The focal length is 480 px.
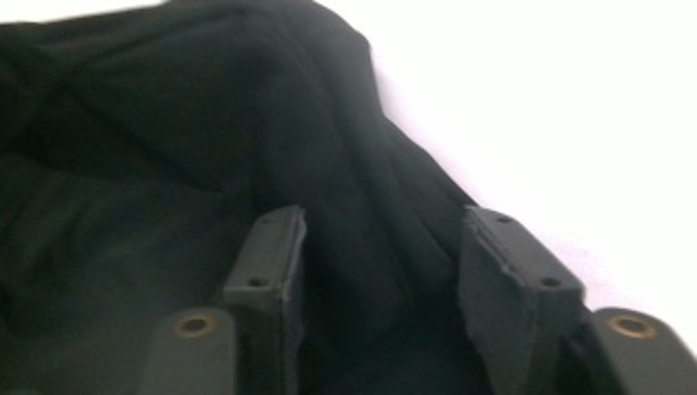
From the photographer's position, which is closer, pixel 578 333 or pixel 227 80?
pixel 578 333

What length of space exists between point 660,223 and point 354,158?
94mm

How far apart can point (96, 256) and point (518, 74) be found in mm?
163

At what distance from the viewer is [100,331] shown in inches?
5.57

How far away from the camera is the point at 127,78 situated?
15.7cm

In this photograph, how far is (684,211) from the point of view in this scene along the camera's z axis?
14.5 cm

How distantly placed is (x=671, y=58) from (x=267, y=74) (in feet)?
0.473

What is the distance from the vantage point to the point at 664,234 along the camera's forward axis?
0.466ft

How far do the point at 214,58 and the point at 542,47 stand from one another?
122 millimetres

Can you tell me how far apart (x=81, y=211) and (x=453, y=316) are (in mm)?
130

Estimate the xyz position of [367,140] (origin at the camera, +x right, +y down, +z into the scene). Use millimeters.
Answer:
(6, -18, 157)

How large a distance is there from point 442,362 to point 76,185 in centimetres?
13.9

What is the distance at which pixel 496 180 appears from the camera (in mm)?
158

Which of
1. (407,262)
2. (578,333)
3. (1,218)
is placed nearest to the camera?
(578,333)

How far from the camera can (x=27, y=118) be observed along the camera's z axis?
0.164 meters

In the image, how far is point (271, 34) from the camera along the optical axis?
0.164 meters

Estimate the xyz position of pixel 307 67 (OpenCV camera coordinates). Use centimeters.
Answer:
(-1.4, -4.4, 16.5)

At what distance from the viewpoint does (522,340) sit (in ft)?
0.247

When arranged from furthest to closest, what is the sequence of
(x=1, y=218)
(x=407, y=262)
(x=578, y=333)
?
(x=1, y=218) > (x=407, y=262) > (x=578, y=333)

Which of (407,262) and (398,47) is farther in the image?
(398,47)

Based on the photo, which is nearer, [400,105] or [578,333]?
[578,333]

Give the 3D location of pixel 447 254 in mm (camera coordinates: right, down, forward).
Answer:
(28, 16, 136)

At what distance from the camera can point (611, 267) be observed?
0.455 ft
